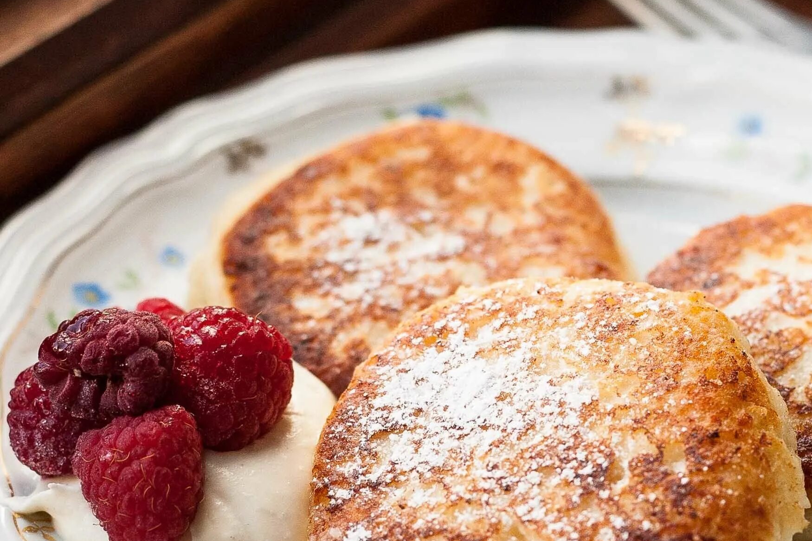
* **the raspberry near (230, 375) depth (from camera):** 11 inches
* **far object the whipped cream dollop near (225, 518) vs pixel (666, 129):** pixel (666, 129)
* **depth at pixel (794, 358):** 12 inches
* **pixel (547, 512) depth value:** 11 inches
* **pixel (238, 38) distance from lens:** 16 inches
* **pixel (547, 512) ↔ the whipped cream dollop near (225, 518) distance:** 2 inches
